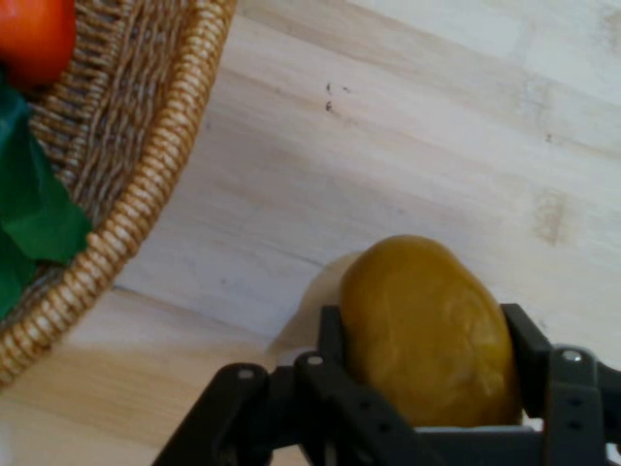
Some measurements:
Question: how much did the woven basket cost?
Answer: i can't tell the basket's price from a photo.

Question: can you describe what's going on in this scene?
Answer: a black gripper is around a rounded yellow-brown object that looks like a potato, over a pale wooden surface. at the left there's a woven wicker basket with something shiny and orange-red and something green in it.

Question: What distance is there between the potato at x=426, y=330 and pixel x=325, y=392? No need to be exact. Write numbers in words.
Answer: Two inches

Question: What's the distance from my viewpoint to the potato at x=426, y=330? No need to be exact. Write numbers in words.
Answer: Six inches

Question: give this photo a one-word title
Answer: grasping

